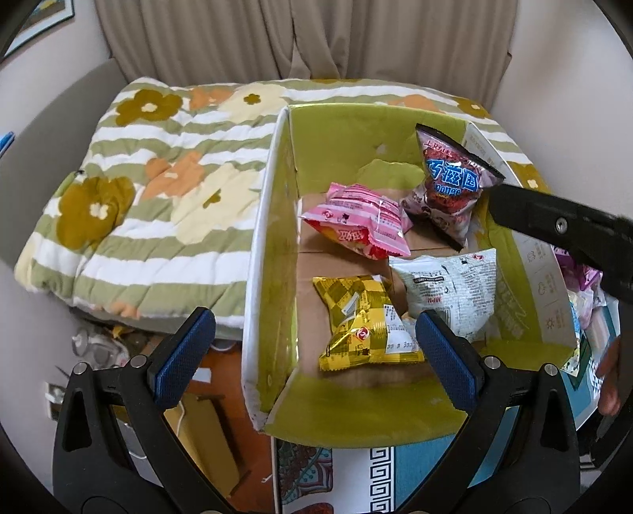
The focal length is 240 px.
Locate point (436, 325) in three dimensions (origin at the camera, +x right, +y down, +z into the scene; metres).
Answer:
(0.051, 0.034, 0.091)

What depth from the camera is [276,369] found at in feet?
0.499

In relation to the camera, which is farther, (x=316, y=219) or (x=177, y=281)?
(x=177, y=281)

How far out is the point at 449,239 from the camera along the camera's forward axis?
0.290 m

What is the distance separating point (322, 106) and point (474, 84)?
146.5cm

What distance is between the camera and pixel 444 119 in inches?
10.40

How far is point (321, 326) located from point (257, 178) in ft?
1.624

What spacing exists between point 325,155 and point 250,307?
23.2 centimetres

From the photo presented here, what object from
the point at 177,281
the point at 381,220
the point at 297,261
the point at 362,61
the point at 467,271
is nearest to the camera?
the point at 467,271

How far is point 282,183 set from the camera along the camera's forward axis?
0.721ft

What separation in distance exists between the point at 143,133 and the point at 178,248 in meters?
0.528

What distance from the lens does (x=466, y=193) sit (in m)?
0.232

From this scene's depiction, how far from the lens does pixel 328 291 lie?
24.4 cm

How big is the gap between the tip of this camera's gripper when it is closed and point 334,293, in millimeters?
108

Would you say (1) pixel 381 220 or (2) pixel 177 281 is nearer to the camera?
(1) pixel 381 220

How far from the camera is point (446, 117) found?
0.857ft

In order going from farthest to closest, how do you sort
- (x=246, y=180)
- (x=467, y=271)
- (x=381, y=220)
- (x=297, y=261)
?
(x=246, y=180), (x=297, y=261), (x=381, y=220), (x=467, y=271)

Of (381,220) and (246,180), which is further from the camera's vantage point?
(246,180)

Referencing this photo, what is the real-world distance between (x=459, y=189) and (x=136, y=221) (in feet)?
2.402

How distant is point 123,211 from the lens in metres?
0.544

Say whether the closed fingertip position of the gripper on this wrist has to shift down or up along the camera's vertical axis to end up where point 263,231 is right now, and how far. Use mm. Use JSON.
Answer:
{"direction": "up", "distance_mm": 45}

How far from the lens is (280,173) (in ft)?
0.701

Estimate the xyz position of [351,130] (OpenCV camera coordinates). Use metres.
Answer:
(0.045, -0.145, 0.279)

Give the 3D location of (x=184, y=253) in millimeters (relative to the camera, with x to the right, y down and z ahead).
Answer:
(-303, 17, 505)

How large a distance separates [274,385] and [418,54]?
1488 mm

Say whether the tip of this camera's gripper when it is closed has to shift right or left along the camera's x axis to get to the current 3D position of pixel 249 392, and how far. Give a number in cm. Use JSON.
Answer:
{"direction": "left", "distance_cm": 3.3}

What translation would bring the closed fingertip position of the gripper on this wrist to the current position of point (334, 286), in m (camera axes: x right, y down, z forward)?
(0.019, 0.005, 0.109)
